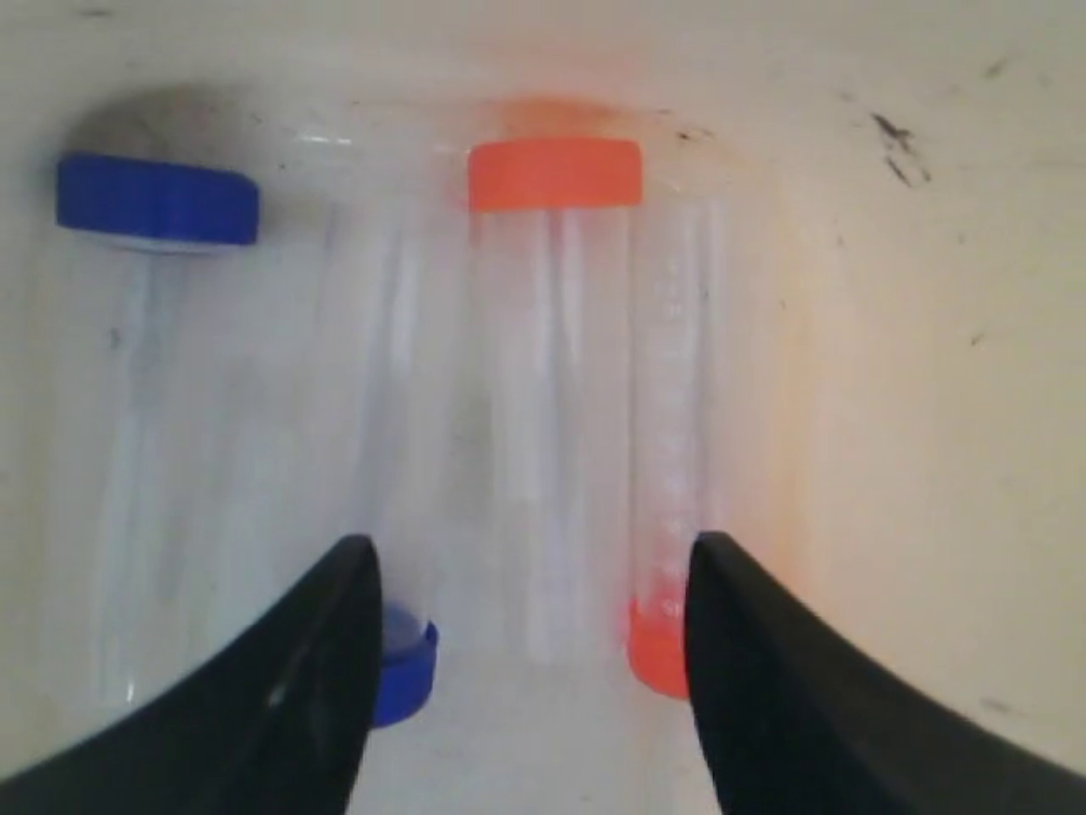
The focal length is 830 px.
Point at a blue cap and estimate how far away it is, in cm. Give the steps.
Position in the image: (107, 194)
Endpoints: (152, 240), (162, 162)
Size in the image = √((162 − 152)² + (240 − 162)²) = 79 px
Real size ≈ 1.3 cm
Distance = focal length × real size / size in the image = 830 × 1.3 / 79 = 13.7 cm
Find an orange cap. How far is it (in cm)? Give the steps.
Position in the image: (657, 652)
Endpoints: (658, 617), (658, 691)
Size in the image = 691 − 617 = 74 px
Real size ≈ 1.6 cm
Distance = focal length × real size / size in the image = 830 × 1.6 / 74 = 17.9 cm
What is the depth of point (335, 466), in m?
0.176
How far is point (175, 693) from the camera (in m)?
0.078
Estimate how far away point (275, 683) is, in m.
0.079
